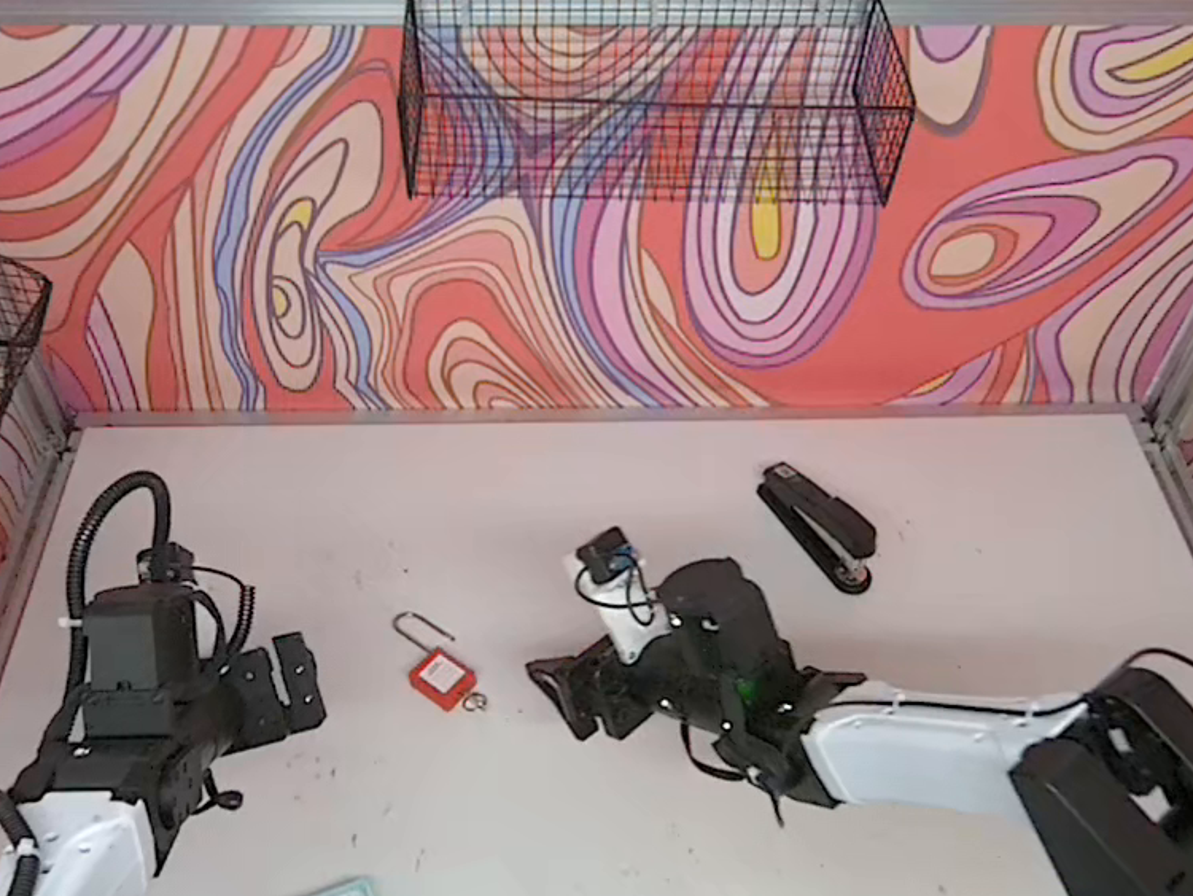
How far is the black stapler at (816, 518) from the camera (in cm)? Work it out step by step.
Actual size ≈ 14.8 cm
Edge pixels: (764, 466), (869, 571)
Size in pixels = sqrt((869 - 764)^2 + (571 - 466)^2) = 148 px
Focal length ≈ 1170 px
Depth = focal length * actual size / size in pixels = 1170 * 14.8 / 148 = 117.0 cm
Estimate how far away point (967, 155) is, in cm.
105.9
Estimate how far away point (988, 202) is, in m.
1.103
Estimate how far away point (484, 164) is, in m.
1.064
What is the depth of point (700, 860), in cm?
92.2
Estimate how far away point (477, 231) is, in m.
1.115
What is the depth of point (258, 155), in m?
1.053
